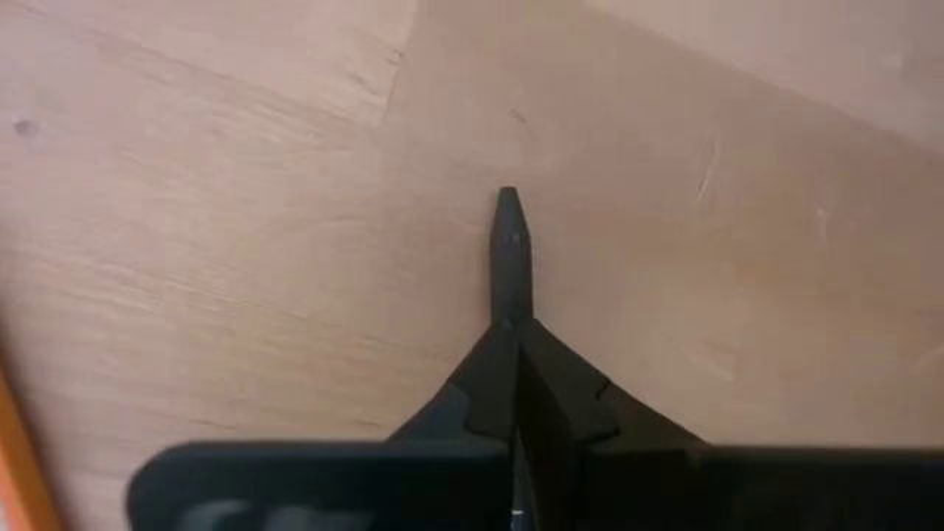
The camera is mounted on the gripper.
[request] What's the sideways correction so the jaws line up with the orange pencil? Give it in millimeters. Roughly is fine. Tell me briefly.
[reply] 101 millimetres to the left, roughly.
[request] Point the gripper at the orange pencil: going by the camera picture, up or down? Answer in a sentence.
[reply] Go down to aim at the orange pencil.
